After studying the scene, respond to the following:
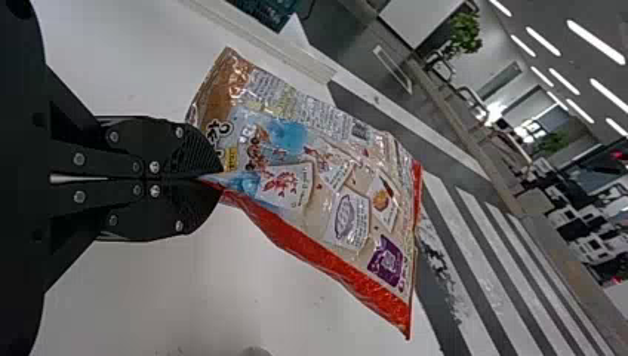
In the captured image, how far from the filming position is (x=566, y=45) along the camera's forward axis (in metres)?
6.51

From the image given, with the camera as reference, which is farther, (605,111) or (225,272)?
(605,111)

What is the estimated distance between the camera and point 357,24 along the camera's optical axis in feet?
21.89

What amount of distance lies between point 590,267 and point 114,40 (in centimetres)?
966.5

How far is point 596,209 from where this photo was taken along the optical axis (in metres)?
7.58

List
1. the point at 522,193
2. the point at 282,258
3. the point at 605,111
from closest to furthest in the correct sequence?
the point at 282,258 → the point at 522,193 → the point at 605,111

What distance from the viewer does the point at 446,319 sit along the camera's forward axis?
2018 millimetres

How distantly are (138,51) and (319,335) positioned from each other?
0.42 m

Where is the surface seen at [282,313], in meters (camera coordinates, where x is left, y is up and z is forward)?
(0.038, -0.140, 0.327)

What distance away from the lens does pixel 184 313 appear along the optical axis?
10.40 inches

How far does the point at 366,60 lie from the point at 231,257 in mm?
5255

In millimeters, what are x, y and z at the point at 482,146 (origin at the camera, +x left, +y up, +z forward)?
(-3465, 648, 6812)

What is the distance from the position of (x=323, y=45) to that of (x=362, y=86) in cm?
69.9

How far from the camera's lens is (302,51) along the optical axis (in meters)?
0.75

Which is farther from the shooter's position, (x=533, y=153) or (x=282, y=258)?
(x=533, y=153)

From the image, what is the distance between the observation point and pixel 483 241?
137.96 inches

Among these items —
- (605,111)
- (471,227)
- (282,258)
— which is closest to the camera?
(282,258)

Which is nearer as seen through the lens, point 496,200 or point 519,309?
point 519,309

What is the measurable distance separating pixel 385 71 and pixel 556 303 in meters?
4.17

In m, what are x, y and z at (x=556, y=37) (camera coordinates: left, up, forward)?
(-4.905, 2.871, 6.596)

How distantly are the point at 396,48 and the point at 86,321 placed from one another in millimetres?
9202

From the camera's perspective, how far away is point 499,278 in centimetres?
314.1

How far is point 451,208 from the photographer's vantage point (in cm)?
342.4
